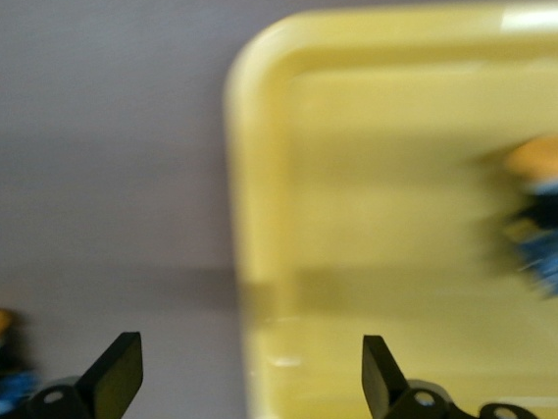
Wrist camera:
point [287, 97] depth estimate (inches): 8.0
distance camera to point [283, 168] (inches): 8.5
point [499, 84] camera distance (inches): 7.7
point [507, 7] depth from viewpoint (inches): 6.6
